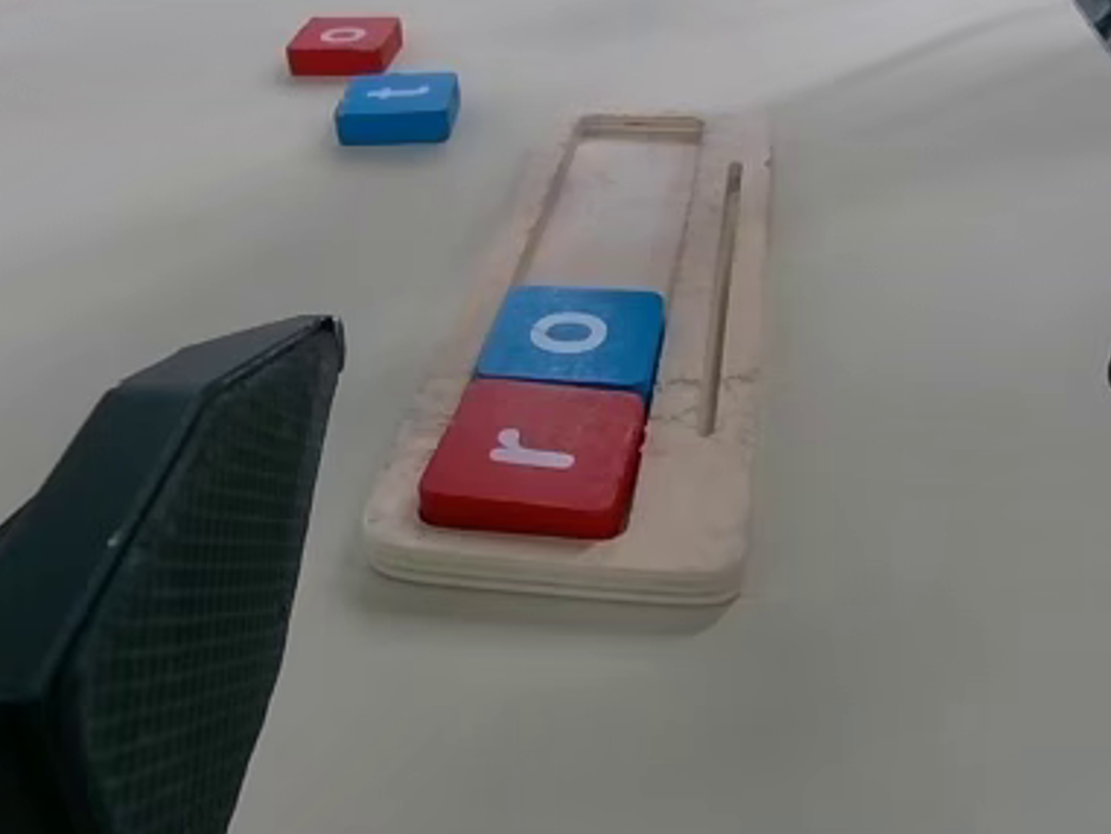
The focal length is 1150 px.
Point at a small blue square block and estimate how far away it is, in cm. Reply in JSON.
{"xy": [552, 330], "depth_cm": 20.5}
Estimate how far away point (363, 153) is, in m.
0.302
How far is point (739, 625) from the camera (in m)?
0.163
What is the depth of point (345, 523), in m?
0.182
